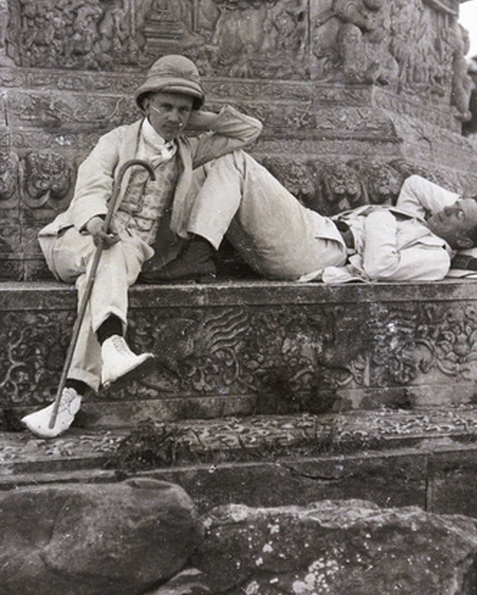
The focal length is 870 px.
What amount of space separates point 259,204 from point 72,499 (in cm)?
225

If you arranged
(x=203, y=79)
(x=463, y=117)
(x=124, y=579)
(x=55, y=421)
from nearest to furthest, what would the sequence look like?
(x=124, y=579), (x=55, y=421), (x=203, y=79), (x=463, y=117)

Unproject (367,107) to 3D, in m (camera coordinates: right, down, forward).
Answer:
(0.91, -1.35, 6.16)

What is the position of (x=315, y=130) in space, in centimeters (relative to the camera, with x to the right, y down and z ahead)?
(53, -115, 596)

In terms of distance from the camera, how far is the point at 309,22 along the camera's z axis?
20.2ft

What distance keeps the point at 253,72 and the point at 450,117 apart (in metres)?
2.24

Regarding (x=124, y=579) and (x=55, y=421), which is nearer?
(x=124, y=579)

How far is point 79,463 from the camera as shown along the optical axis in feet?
12.8

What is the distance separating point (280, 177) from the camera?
223 inches

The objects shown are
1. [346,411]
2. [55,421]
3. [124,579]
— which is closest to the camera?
[124,579]

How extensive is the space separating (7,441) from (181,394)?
96 cm

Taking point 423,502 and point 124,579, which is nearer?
point 124,579

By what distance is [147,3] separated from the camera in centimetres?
578

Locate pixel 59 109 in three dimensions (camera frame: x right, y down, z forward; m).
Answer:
(-1.14, -1.20, 5.46)

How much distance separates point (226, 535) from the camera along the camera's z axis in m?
3.65

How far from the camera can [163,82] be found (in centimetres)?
475

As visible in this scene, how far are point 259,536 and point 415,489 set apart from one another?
1.08m

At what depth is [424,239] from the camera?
17.6 feet

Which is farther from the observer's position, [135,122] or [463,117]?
[463,117]

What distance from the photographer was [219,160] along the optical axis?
5056 millimetres

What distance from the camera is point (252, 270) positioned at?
5490 millimetres

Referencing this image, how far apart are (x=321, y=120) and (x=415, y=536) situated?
125 inches

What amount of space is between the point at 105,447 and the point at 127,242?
1124 millimetres
